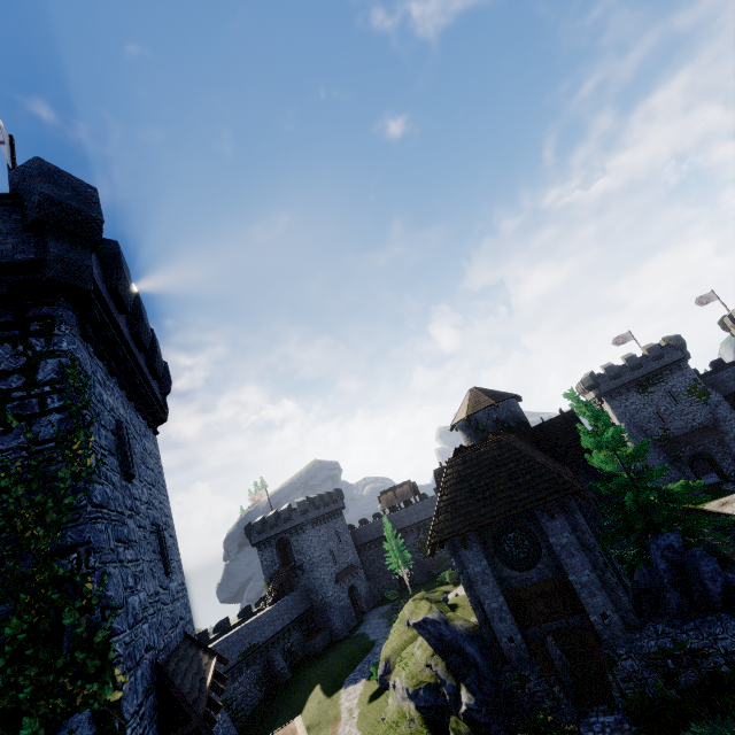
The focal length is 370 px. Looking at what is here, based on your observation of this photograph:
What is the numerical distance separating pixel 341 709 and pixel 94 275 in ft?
115

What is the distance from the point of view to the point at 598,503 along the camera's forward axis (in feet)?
81.4

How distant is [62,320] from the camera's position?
820cm

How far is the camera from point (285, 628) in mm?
43156

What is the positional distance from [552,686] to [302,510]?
1580 inches

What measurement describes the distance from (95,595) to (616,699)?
705 inches

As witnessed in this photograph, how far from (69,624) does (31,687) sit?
0.79 m

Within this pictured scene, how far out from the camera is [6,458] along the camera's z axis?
660 centimetres

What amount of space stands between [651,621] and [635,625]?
65 centimetres

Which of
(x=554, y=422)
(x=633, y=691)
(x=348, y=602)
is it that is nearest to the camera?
(x=633, y=691)

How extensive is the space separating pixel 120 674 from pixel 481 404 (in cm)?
2687

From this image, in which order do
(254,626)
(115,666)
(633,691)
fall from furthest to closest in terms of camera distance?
1. (254,626)
2. (633,691)
3. (115,666)

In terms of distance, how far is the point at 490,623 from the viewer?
1584 cm

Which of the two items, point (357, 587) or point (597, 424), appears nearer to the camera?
point (597, 424)

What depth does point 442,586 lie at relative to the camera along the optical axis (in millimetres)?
47469

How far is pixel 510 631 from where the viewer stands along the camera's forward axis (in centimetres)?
1548

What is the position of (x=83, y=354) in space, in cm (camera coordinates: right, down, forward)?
(-665, -31, 859)

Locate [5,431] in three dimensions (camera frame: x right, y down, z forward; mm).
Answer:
(-6813, 1198, 6910)

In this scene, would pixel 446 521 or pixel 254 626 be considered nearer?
pixel 446 521

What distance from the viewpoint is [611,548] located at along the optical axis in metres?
24.1

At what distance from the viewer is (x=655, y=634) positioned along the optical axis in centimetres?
1353

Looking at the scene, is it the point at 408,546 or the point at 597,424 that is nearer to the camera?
the point at 597,424

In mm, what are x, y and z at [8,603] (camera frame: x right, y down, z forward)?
(-5741, 3775, 5879)
